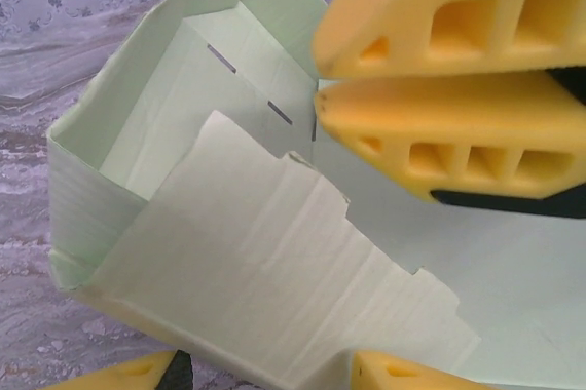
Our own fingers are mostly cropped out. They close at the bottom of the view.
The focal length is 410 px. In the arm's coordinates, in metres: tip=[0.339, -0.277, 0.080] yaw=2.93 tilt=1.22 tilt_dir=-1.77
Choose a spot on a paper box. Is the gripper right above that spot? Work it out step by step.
Paper box: pixel (200, 233)
Going straight down, the gripper lands at: (267, 372)
Error right in the picture ≈ -0.012 m
Error up in the picture ≈ 0.011 m
Picture right, in the arm's axes = (cos(yaw), sin(yaw)) = (cos(2.93), sin(2.93)) = (-0.978, 0.210)
Picture up, in the arm's axes = (-sin(yaw), cos(yaw)) = (-0.210, -0.978)
Move = error right * picture right + error up * picture up = -0.012 * (-0.978, 0.210) + 0.011 * (-0.210, -0.978) = (0.009, -0.013) m
Target = tip + move = (0.339, -0.277) + (0.009, -0.013) = (0.348, -0.290) m
Length of the move = sqrt(0.009^2 + (-0.013)^2) = 0.016 m
Lined up (within 0.02 m)? 0.016 < 0.02, so yes
